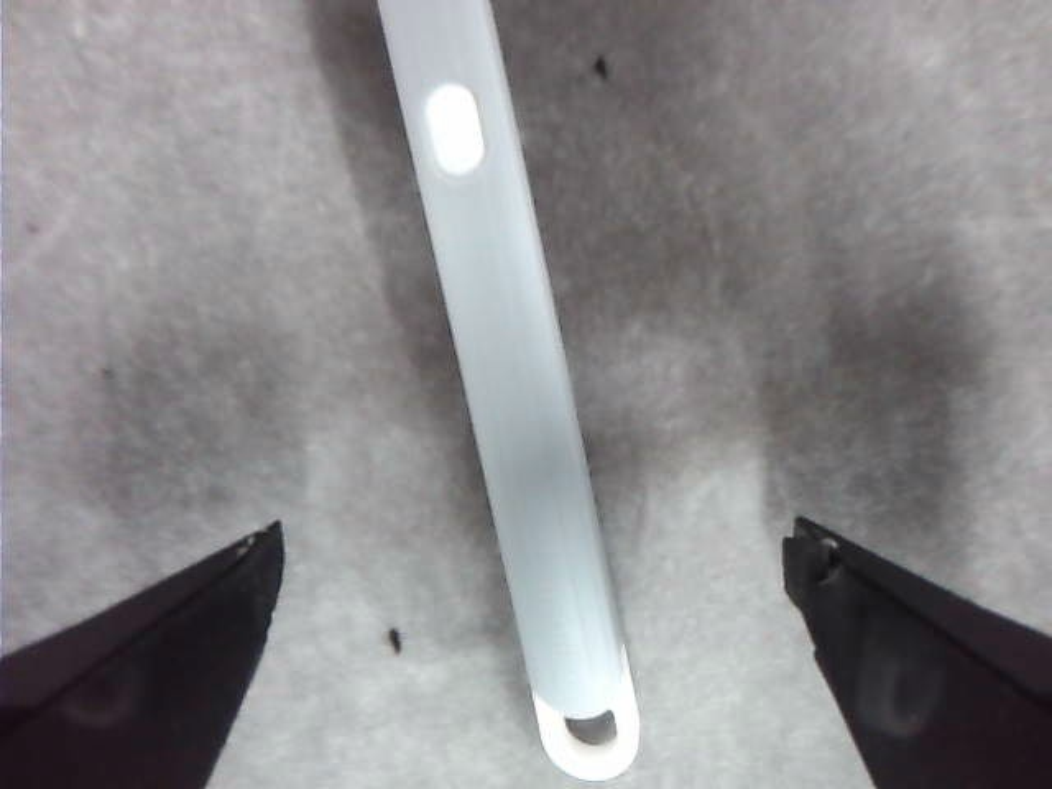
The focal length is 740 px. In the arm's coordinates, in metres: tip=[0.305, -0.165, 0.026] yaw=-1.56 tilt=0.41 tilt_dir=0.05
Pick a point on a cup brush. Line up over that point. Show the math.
Cup brush: pixel (513, 411)
Going straight down, the gripper lands at: (538, 544)
Offset right in the image ≈ -0.004 m
Offset up in the image ≈ 0.024 m
Image right, in the arm's axes = (cos(yaw), sin(yaw)) = (cos(-1.56), sin(-1.56)) = (0.011, -1.000)
Image up, in the arm's axes = (-sin(yaw), cos(yaw)) = (1.000, 0.011)
Move = offset right × image right + offset up × image up = -0.004 × (0.011, -1.000) + 0.024 × (1.000, 0.011) = (0.024, 0.004) m
New position = tip + move = (0.305, -0.165) + (0.024, 0.004) = (0.329, -0.161) m
Distance to move = √(0.024² + 0.004²) = 0.024 m
Lined up already (within 0.02 m)? 0.024 ≥ 0.02, so no
